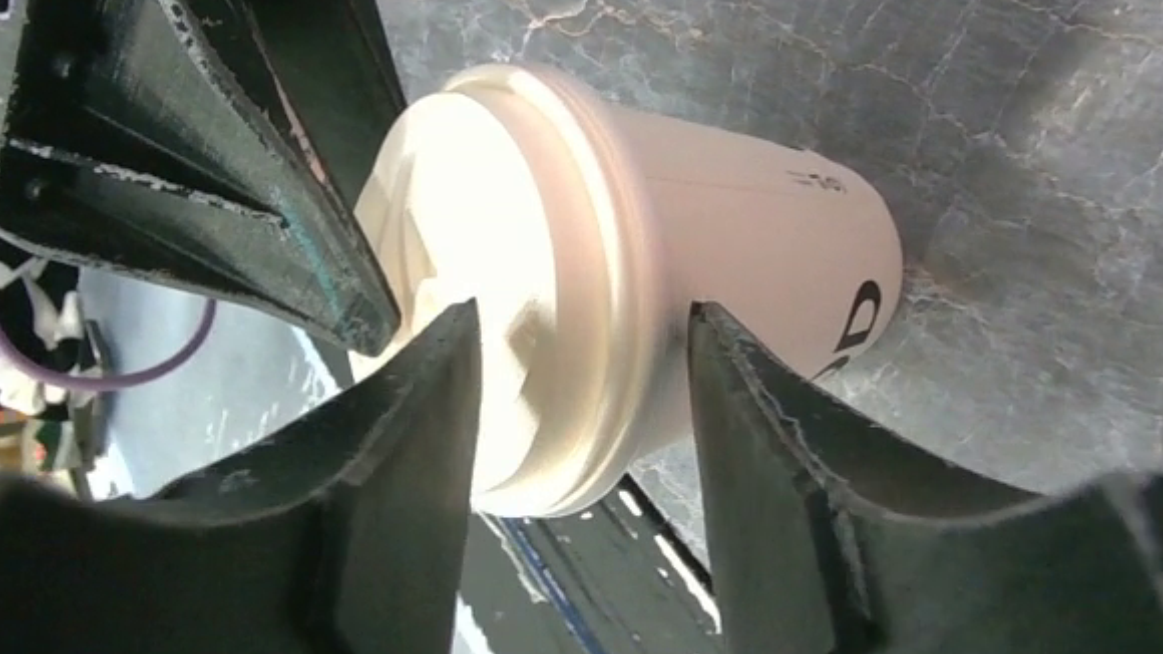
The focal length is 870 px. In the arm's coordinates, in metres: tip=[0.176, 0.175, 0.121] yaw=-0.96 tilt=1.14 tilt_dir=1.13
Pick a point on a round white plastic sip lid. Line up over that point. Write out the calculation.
Round white plastic sip lid: pixel (506, 209)
Going straight down, the gripper lands at: (584, 318)
Gap right in the picture: about -0.011 m
Gap up in the picture: about 0.020 m
Picture right, in the arm's axes = (cos(yaw), sin(yaw)) = (cos(-0.96), sin(-0.96)) = (0.574, -0.819)
Picture up, in the arm's axes = (-sin(yaw), cos(yaw)) = (0.819, 0.574)
Move = gap right * picture right + gap up * picture up = -0.011 * (0.574, -0.819) + 0.020 * (0.819, 0.574) = (0.010, 0.020) m
Goal = tip + move = (0.176, 0.175) + (0.010, 0.020) = (0.186, 0.195) m
Distance to move = sqrt(0.010^2 + 0.020^2) = 0.022 m
Lined up before the move (within 0.02 m)? 0.022 >= 0.02, so no
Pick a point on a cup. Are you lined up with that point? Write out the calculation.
Cup: pixel (588, 213)
Going straight down, the gripper lands at: (584, 318)
Gap right in the picture: about 0.003 m
Gap up in the picture: about 0.019 m
Picture right, in the arm's axes = (cos(yaw), sin(yaw)) = (cos(-0.96), sin(-0.96)) = (0.574, -0.819)
Picture up, in the arm's axes = (-sin(yaw), cos(yaw)) = (0.819, 0.574)
Move = gap right * picture right + gap up * picture up = 0.003 * (0.574, -0.819) + 0.019 * (0.819, 0.574) = (0.017, 0.008) m
Goal = tip + move = (0.176, 0.175) + (0.017, 0.008) = (0.193, 0.183) m
Distance to move = sqrt(0.017^2 + 0.008^2) = 0.019 m
Lined up (within 0.02 m)? 0.019 < 0.02, so yes
